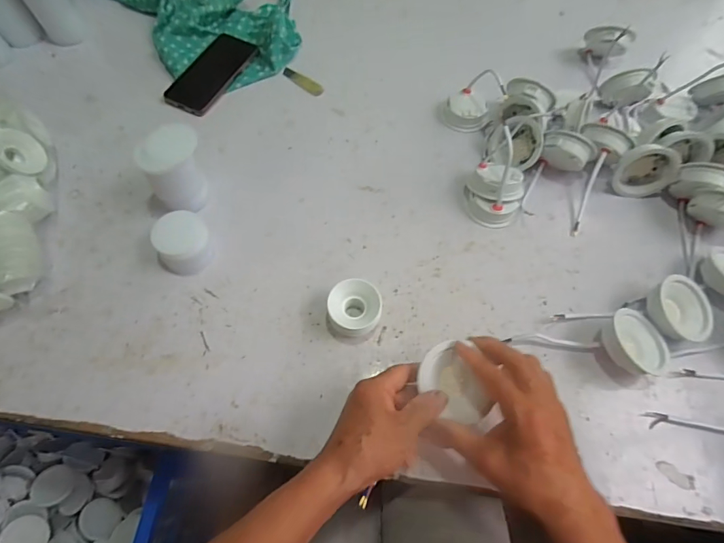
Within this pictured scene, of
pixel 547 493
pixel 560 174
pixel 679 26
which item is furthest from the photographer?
pixel 679 26

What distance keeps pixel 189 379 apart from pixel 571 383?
0.409 meters

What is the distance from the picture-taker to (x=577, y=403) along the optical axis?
1.418ft

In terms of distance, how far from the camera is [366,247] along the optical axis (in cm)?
51.1

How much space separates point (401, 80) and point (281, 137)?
21.3 centimetres

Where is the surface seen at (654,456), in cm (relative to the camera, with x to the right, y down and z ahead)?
(28.6, 18.1, 40.5)

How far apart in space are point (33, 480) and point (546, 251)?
3.260ft

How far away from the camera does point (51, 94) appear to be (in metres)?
0.653

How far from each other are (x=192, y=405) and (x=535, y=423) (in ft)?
1.079

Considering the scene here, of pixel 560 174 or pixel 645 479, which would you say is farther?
pixel 560 174

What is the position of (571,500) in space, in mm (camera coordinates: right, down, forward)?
(151, 166, 298)

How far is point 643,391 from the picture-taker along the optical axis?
0.433m

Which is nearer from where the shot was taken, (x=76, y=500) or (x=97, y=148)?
(x=97, y=148)

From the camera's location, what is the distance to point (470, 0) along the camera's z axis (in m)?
0.732

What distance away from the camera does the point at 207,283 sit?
1.572 feet

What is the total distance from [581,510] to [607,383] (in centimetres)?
18.3

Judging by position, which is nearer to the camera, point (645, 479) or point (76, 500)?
point (645, 479)

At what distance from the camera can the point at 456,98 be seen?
0.605 meters

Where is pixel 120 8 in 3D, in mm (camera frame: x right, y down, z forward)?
(-421, -459, 698)

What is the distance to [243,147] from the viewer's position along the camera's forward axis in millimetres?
583

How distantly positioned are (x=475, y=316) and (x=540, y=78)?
45.1 cm

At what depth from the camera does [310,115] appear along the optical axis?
61.7 centimetres

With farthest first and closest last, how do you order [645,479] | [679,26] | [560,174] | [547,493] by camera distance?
[679,26] > [560,174] > [645,479] > [547,493]
